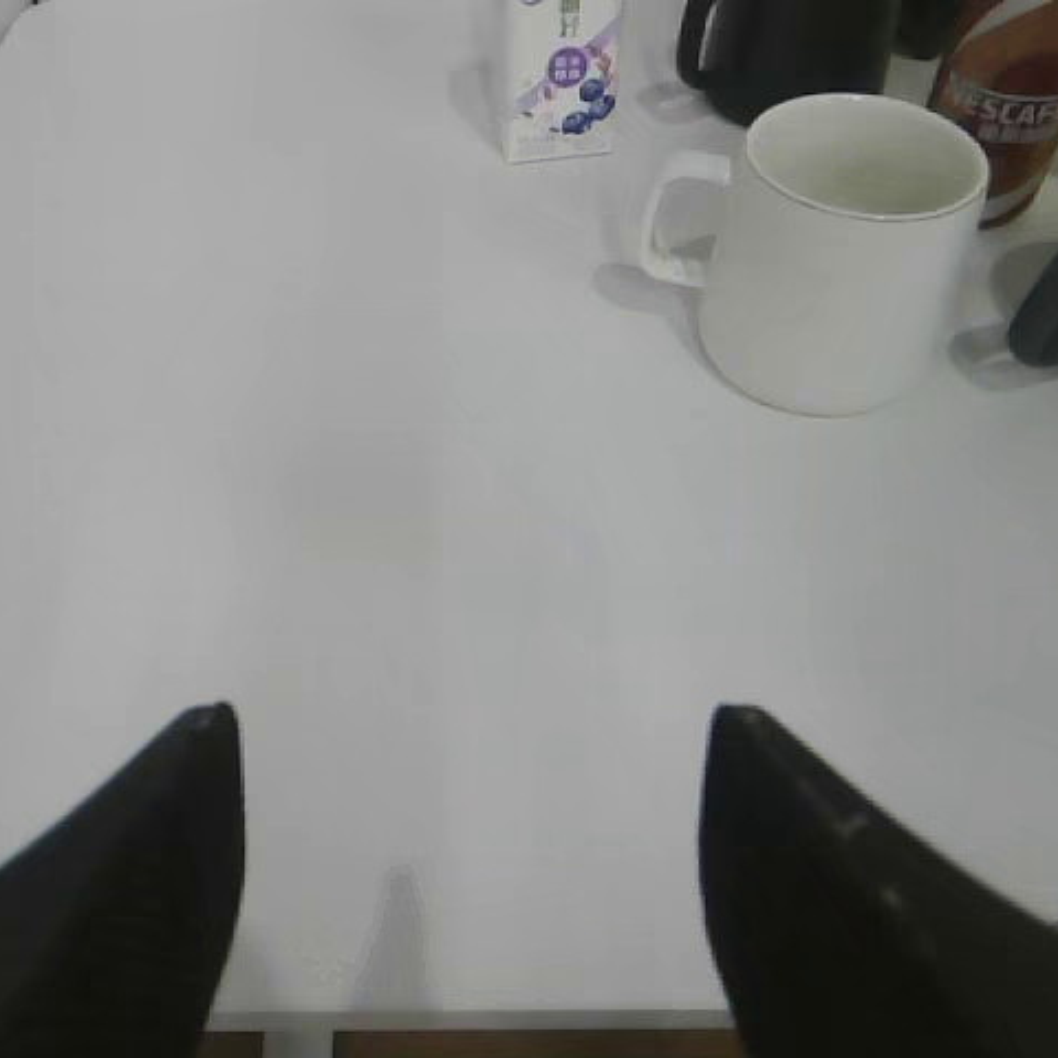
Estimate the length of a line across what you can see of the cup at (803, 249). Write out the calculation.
Actual span: about 11.6 cm
Edges: (765, 401), (842, 95)
Apparent span = sqrt((842 - 765)^2 + (401 - 95)^2) = 316 px
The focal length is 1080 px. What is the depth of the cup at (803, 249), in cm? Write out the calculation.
Depth = focal length * actual span / apparent span = 1080 * 11.6 / 316 = 39.6 cm
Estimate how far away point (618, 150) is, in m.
0.539
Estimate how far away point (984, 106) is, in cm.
45.0
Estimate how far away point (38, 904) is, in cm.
7.9
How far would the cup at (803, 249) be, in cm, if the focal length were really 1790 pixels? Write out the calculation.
Depth = focal length * actual span / apparent span = 1790 * 11.6 / 316 = 65.7 cm
